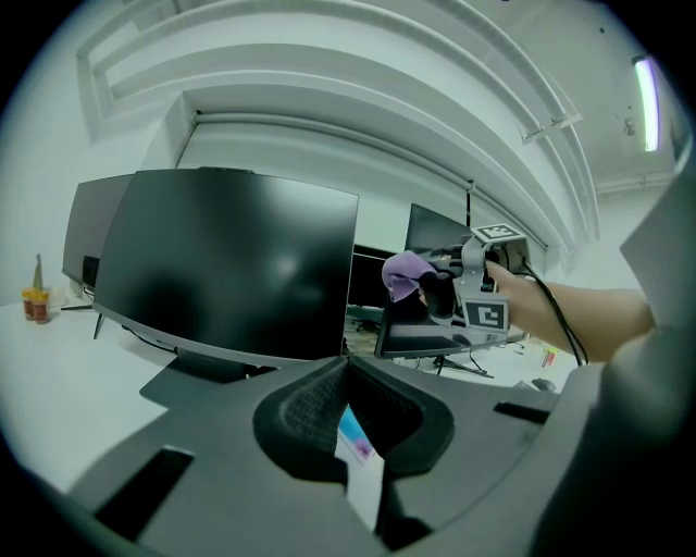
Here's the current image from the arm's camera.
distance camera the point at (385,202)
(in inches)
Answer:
32.9in
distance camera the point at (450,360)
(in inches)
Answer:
22.2in
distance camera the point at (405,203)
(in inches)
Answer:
34.1in
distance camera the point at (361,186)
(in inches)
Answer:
31.6in
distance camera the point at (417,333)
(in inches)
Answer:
16.0in
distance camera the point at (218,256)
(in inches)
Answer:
9.3in
